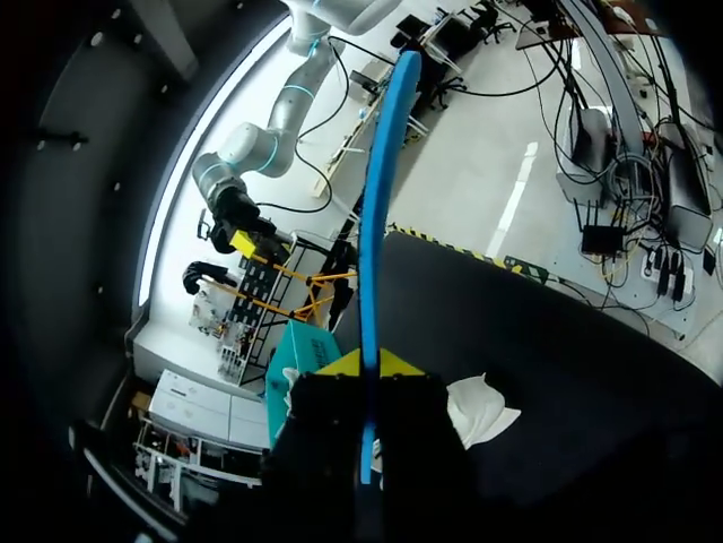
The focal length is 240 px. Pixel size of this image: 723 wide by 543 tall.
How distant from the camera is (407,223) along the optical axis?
2.216m

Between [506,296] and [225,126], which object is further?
[225,126]

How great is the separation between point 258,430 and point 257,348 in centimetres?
128.9

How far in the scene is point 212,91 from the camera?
182.5 cm

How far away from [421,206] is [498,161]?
0.847 metres

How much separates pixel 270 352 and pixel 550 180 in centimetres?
390.2

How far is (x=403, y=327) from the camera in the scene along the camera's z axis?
51.5cm

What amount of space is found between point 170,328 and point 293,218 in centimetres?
258.2

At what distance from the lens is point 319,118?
2667mm

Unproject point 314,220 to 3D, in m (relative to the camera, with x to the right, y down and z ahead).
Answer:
(-0.687, -0.620, 3.079)

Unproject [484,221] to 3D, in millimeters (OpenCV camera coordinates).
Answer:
(773, -299, 1413)

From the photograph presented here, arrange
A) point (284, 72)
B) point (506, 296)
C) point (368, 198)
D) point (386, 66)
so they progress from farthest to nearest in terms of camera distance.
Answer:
1. point (386, 66)
2. point (284, 72)
3. point (506, 296)
4. point (368, 198)

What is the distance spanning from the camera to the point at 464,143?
1.873 m

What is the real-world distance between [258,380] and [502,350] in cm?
368.0

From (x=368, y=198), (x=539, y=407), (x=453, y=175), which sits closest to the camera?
(x=368, y=198)

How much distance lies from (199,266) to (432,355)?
256.0cm

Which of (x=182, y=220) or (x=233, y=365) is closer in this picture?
(x=182, y=220)

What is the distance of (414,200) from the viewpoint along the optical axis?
2.280m

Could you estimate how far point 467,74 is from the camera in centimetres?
222.8

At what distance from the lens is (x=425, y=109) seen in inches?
114.92

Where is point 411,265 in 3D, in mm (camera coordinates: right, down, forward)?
(113, -4, 588)

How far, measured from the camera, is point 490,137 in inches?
62.45

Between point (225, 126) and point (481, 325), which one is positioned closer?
point (481, 325)
